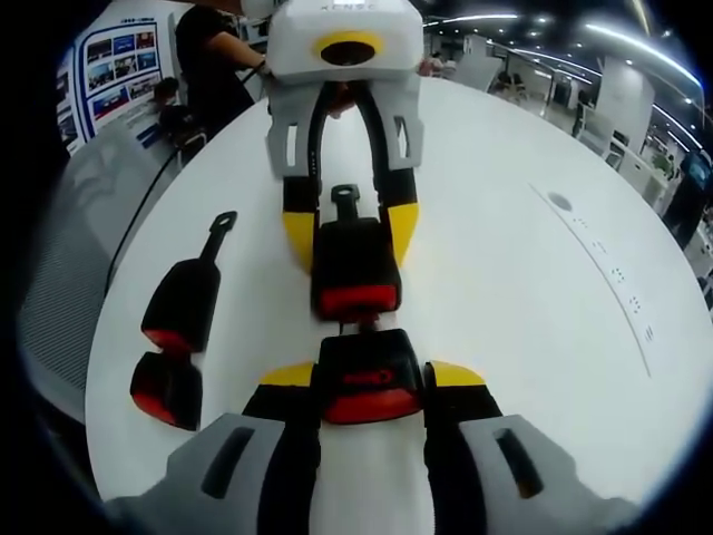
From where this photo was taken, how far away is the spot at pixel (205, 382)?
(a) 54 mm (b) 114 mm
(b)
I'd like to know the distance between the spot at pixel (272, 425) and the spot at pixel (565, 283).
(a) 359 mm (b) 228 mm
(b)
Please tell me the depth of the spot at pixel (423, 254) as seen from the camera.
(a) 179 mm (b) 91 mm (c) 352 mm
(a)
Out of the spot at pixel (234, 357) and the spot at pixel (272, 425), which one is the farther away?
(a) the spot at pixel (234, 357) (b) the spot at pixel (272, 425)
(a)
What's the camera depth reading for the spot at pixel (515, 86)?
(a) 3357 mm (b) 1719 mm (c) 12792 mm (d) 6553 mm
(a)
Could you tell me how far apart the spot at pixel (515, 86) and the spot at pixel (205, 382) really are?
(a) 9016 mm (b) 6294 mm
(b)
Camera distance of the spot at pixel (565, 283)?
(a) 150 mm (b) 102 mm
(a)
